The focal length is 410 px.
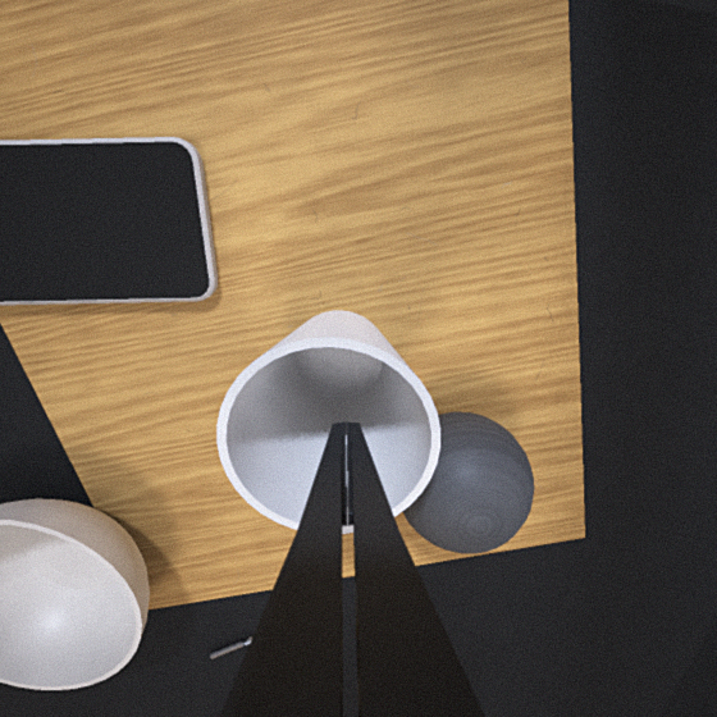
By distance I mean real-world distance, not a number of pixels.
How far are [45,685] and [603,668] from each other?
36.3 centimetres

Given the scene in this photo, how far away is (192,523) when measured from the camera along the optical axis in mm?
252

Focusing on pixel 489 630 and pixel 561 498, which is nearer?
pixel 561 498

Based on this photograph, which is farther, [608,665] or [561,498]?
[608,665]

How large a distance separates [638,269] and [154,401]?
0.261 m

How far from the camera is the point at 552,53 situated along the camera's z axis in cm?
17.3

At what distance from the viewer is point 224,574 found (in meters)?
0.265

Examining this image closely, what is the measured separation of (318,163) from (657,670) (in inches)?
16.14

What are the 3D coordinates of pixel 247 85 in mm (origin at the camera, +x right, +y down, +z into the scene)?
(-48, -118, 176)

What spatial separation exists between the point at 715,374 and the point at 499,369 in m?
0.118

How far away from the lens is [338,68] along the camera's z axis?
0.573 feet

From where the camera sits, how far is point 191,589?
0.269 metres

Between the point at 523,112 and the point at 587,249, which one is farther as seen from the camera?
the point at 587,249

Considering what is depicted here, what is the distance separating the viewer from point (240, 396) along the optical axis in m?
0.134

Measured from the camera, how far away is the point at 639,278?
0.206m

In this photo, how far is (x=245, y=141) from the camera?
183mm

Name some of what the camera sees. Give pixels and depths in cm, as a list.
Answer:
- ball (474, 487): 17.0 cm
- bowl (67, 594): 26.0 cm
- phone (104, 222): 18.6 cm
- cup (319, 394): 22.0 cm

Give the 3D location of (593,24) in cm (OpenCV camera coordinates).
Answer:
(9.8, -13.9, 17.1)
